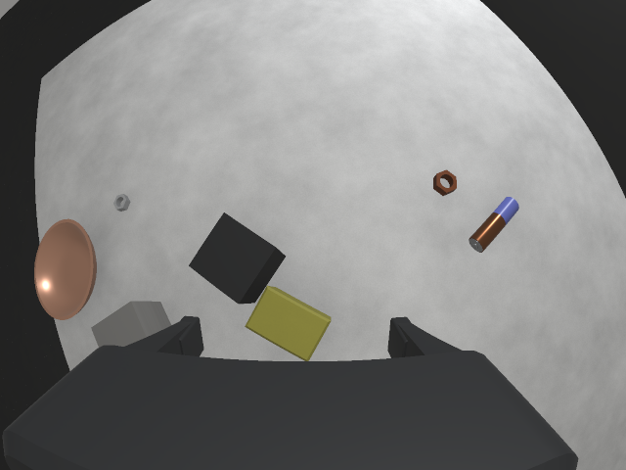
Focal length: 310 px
Between the bowl at pixel column 65, row 269 and the nut at pixel column 449, row 178, the distance is 34 cm.
Comparing the bowl at pixel column 65, row 269 and the block at pixel column 288, row 322, the smaller distance from the camera belongs to the block.
The z-distance from the camera to the cube at pixel column 237, row 260 is 17 cm.
Seen from the camera, the battery at pixel column 494, row 224 lies at a depth of 19 cm.
